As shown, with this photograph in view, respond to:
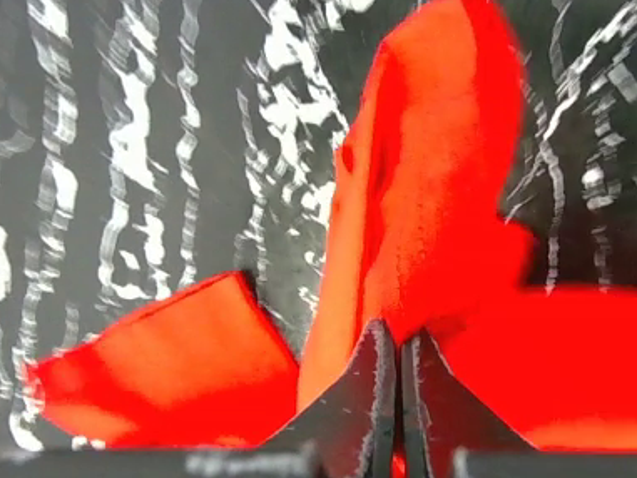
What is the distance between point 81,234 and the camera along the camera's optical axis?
1.419ft

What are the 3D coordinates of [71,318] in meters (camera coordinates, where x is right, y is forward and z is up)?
(-0.159, 0.447, -0.052)

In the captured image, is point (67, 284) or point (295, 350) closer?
point (295, 350)

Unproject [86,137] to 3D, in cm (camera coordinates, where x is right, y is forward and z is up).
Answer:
(-13.9, 41.9, 6.1)

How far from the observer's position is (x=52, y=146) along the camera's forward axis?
0.431 metres

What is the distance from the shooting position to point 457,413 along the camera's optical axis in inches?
3.56

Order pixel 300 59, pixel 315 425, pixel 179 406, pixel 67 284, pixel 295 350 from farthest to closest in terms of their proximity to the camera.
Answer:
pixel 67 284 → pixel 179 406 → pixel 295 350 → pixel 300 59 → pixel 315 425

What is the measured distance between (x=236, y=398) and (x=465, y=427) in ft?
1.044

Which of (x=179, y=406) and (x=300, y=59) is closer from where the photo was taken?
(x=300, y=59)

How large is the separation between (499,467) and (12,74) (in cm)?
46.3

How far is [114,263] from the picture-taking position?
1.392ft

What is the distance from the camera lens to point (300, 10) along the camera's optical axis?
13.62 inches

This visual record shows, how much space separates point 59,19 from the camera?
414 millimetres

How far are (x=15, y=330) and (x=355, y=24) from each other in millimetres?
312

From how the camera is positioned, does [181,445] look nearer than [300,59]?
No

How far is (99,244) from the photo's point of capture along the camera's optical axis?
427 millimetres

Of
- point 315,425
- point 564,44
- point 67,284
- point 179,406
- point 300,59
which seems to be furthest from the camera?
point 67,284

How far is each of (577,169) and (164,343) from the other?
259mm

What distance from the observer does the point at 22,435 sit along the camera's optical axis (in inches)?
19.08

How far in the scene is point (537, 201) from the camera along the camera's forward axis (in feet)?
1.005

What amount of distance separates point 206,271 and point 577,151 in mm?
220

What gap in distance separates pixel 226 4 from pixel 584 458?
1.196 feet

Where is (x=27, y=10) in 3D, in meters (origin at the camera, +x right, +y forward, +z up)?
(-0.174, 0.423, 0.138)
